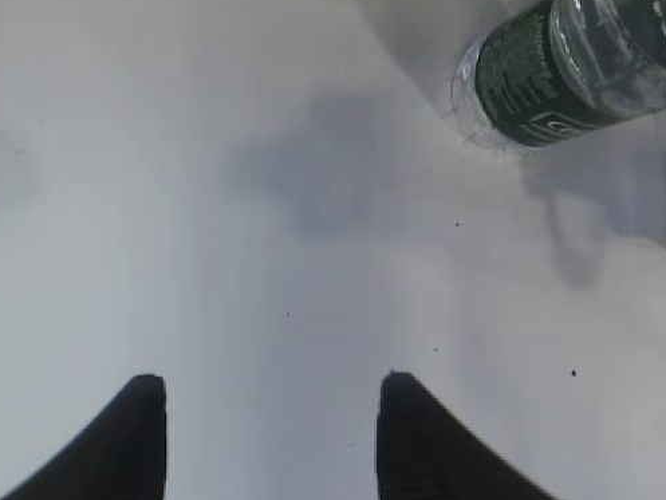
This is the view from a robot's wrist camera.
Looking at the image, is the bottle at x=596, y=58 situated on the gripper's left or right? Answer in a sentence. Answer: With respect to the fingers, the bottle at x=596, y=58 is located on the right.
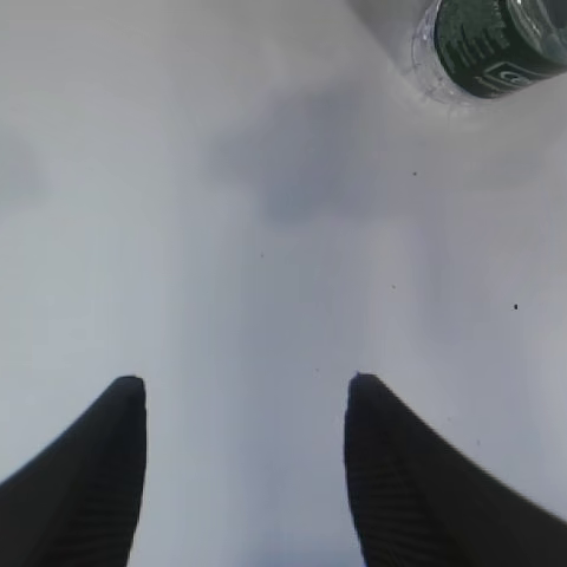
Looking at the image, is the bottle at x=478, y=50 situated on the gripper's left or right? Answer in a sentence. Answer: With respect to the fingers, the bottle at x=478, y=50 is located on the right.
